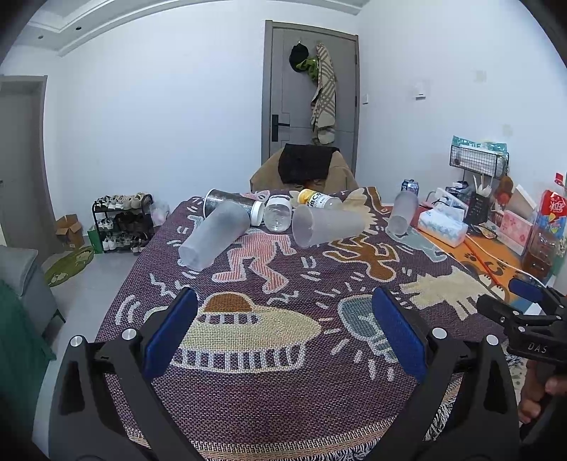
Say the depth of the spot at pixel (149,98). Answer in cm. Answer in JSON.
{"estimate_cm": 139.0}
Relative to the camera, is the spot at pixel (440,238) nearer than the spot at pixel (398,88)? Answer in JSON.
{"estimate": true}
What distance separates the spot at pixel (149,98) from the spot at pixel (208,189) (cm)? Answer in JSON.
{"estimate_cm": 104.2}
Please tell me the depth of the spot at pixel (208,189) as seen from the camera. Answer in cm. Answer in JSON.
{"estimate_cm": 185.0}
Checking: how far is the spot at pixel (410,305) from my camera right now (cm)? Answer in JSON.
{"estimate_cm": 28.1}
Length of the straight line joining the spot at pixel (127,309) and the spot at pixel (235,61) (cm)? Answer in JSON.
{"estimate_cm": 193.7}
